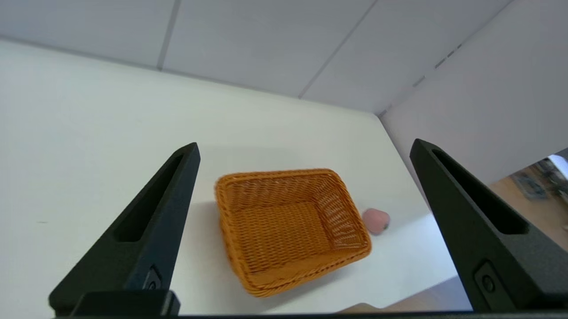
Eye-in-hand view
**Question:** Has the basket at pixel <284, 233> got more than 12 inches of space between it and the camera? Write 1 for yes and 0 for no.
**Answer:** 1

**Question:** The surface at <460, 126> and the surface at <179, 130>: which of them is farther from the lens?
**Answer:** That's the surface at <460, 126>.

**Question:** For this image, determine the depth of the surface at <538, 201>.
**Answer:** The surface at <538, 201> sits about 83.8 inches away.

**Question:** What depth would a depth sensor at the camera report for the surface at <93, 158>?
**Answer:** That's 18.0 inches.

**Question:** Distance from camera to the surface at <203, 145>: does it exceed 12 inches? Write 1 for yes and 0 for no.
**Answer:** 1

